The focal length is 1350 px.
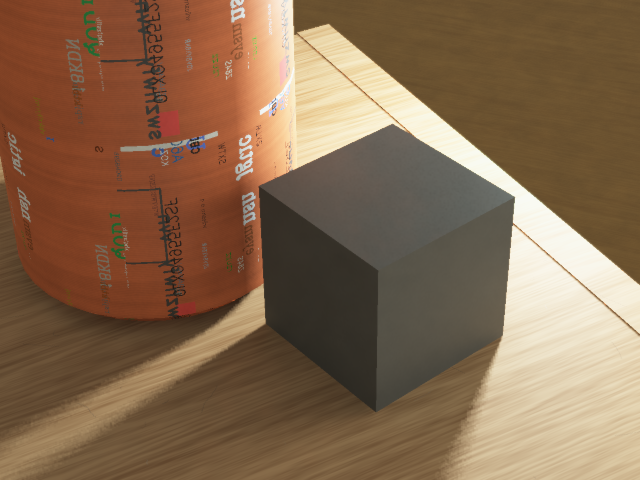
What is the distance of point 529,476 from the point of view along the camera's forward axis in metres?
0.349

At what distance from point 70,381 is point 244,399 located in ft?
0.165

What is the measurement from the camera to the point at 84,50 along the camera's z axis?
1.118ft

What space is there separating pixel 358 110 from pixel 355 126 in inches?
0.44

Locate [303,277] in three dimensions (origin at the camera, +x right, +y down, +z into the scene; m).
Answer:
(-0.005, 0.010, 0.371)

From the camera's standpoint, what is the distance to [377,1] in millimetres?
3821

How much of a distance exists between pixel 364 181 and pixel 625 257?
101.04 inches

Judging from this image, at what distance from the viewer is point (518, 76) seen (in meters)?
3.472

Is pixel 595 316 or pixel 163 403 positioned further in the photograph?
pixel 595 316

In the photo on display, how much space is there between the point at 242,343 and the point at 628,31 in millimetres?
3429

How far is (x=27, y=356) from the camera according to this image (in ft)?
1.278

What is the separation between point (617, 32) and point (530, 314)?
3.388 meters

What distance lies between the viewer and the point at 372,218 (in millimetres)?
357

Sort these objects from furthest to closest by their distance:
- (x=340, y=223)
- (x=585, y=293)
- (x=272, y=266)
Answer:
(x=585, y=293) → (x=272, y=266) → (x=340, y=223)

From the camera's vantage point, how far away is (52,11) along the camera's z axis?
13.23 inches

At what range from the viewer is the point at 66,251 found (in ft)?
1.263

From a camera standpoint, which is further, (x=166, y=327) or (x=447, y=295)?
(x=166, y=327)

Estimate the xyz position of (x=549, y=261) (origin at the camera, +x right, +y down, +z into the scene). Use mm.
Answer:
(72, 7, 422)

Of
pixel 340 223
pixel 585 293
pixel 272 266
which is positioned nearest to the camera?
pixel 340 223

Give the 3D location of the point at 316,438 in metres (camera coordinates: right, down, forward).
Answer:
(-0.001, 0.053, 0.362)

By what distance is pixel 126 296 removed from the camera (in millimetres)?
388

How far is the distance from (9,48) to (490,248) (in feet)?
0.456
